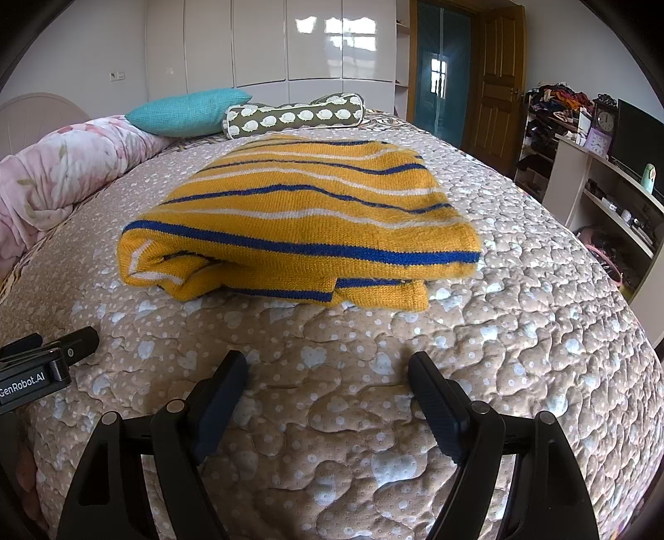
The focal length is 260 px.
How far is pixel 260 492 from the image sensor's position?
0.229 feet

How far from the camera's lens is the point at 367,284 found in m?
0.12

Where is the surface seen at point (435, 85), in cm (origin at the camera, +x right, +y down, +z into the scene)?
(124.2, -230.6, 207.4)

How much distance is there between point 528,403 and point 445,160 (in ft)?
1.34

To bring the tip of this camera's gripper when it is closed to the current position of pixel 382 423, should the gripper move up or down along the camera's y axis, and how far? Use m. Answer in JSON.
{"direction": "down", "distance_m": 0.019}

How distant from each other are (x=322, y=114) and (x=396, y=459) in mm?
756

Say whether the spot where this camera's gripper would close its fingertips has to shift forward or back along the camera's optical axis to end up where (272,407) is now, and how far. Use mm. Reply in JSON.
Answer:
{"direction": "back", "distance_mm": 32}

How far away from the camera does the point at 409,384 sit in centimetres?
10.2

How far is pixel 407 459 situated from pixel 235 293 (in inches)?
4.97

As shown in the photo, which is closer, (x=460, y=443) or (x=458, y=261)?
(x=460, y=443)

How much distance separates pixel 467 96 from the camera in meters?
2.12

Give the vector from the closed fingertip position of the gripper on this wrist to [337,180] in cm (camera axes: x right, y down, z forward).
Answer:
(0.4, -9.9, 1.3)

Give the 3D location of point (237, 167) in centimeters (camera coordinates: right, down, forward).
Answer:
(-6.3, -8.2, 15.6)

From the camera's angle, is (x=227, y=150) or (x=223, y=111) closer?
(x=227, y=150)

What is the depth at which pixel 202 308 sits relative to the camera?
0.453 ft

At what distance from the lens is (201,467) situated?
0.243ft

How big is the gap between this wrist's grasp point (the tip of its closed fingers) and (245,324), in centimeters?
4.8

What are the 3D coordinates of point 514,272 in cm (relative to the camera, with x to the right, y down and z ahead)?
(13.9, -1.0, 15.4)

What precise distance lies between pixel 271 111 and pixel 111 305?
65.4 cm

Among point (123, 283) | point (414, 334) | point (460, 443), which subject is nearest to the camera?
point (460, 443)

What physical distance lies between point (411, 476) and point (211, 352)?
107mm

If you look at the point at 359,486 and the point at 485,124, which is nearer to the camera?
the point at 359,486

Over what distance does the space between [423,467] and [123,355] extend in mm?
164

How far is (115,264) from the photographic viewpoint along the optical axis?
0.18m

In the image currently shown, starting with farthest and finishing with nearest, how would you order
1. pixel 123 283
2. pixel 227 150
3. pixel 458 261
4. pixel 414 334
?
1. pixel 227 150
2. pixel 123 283
3. pixel 414 334
4. pixel 458 261

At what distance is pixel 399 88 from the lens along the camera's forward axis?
1916mm

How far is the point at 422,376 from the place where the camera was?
9.1cm
